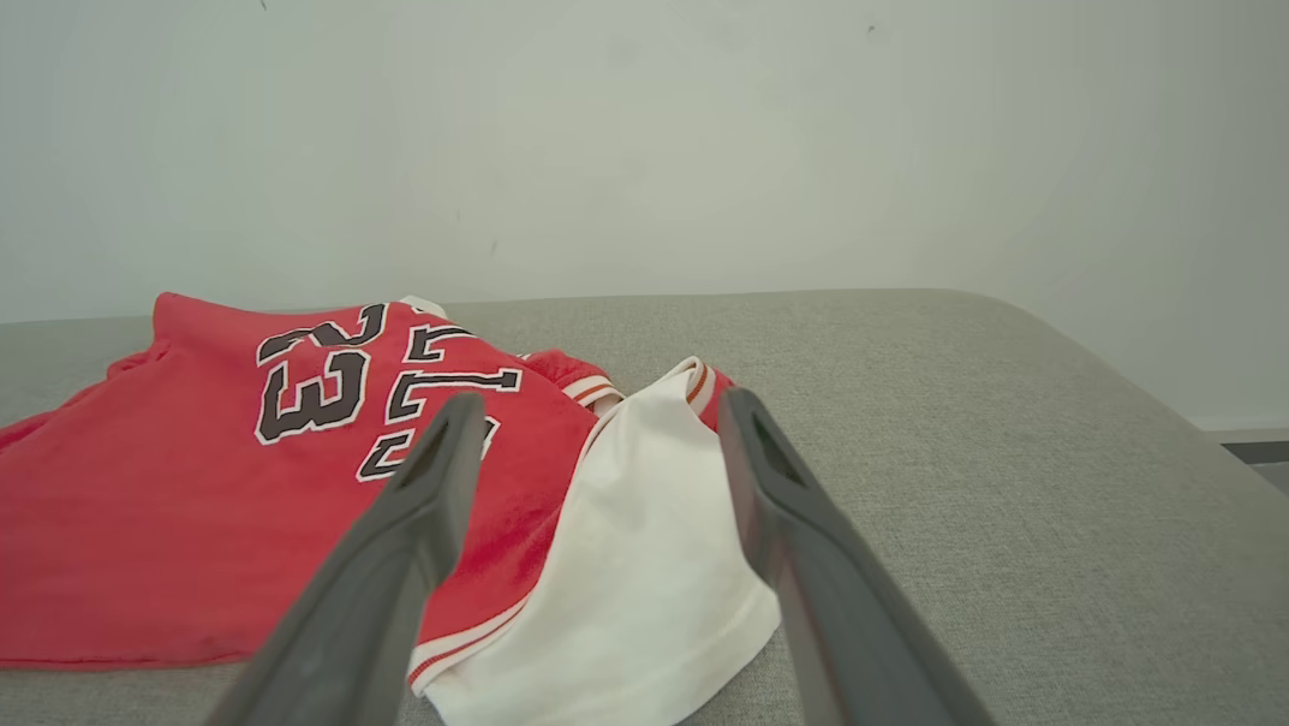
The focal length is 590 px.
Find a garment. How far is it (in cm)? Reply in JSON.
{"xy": [650, 613], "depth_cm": 20.4}
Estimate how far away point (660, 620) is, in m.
0.203
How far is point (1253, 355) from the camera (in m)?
0.702
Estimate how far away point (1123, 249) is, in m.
0.644
